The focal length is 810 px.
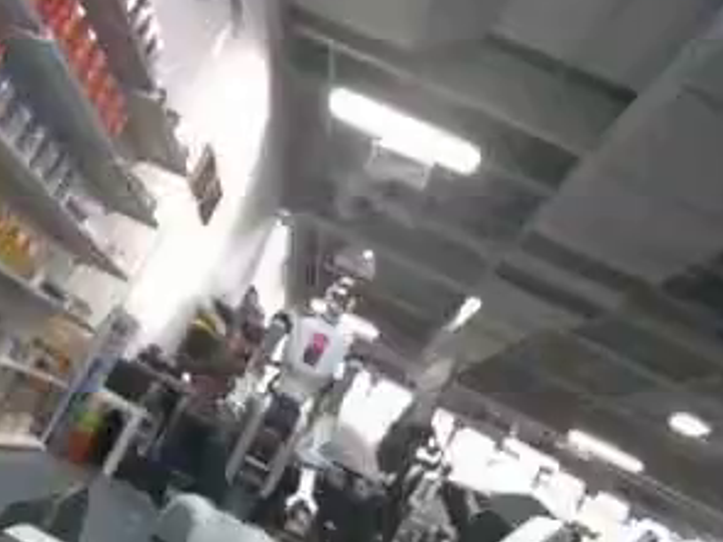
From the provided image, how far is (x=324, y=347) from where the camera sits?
395.0cm

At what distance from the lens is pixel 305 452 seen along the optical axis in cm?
405.2

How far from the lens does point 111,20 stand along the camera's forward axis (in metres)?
2.76

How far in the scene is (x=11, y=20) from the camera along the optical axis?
2247 millimetres

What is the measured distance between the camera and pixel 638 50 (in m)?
4.77
